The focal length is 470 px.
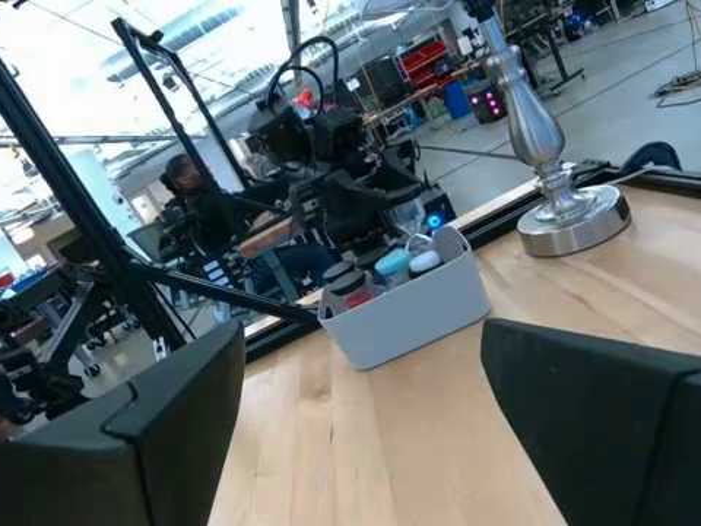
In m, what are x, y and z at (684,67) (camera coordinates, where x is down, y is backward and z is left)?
(-1.622, -4.056, -2.770)

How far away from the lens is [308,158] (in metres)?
0.598

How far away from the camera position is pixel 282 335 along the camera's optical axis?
30.52 inches

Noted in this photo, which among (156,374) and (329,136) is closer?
(156,374)

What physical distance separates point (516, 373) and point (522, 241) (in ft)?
1.950

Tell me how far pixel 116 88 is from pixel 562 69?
453.4cm

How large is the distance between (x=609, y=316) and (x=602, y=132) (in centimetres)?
395.2

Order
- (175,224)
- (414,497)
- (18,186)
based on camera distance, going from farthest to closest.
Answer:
(18,186) → (175,224) → (414,497)

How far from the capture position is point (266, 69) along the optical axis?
15.701ft

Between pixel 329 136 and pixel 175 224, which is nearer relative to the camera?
pixel 329 136

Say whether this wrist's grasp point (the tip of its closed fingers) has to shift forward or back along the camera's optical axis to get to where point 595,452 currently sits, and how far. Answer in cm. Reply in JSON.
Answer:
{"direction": "back", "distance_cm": 3.8}

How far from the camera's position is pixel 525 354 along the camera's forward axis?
0.089 m

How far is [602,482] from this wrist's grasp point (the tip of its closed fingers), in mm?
52

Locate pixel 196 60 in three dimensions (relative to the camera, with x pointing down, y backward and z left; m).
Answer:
(-1.998, -4.590, 1.526)

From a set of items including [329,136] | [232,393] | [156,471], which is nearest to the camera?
[156,471]

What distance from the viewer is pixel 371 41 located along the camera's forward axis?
4.764 meters

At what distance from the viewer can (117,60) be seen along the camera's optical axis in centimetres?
427.1

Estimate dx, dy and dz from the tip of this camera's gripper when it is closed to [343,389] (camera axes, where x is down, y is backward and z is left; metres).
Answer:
(0.130, -0.450, 0.013)

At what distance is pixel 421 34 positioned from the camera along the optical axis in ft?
15.757

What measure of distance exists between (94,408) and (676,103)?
14.700ft

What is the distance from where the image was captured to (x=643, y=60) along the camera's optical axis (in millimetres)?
4568

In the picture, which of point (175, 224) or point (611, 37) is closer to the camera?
point (175, 224)

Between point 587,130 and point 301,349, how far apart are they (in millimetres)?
4107

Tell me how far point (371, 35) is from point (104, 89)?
2623 millimetres

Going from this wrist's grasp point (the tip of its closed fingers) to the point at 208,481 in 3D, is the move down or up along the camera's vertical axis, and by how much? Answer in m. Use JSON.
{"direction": "down", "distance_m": 0.019}

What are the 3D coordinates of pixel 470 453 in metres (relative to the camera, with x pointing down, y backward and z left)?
(0.150, -0.379, -0.095)

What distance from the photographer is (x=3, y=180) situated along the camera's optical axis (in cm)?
422.9
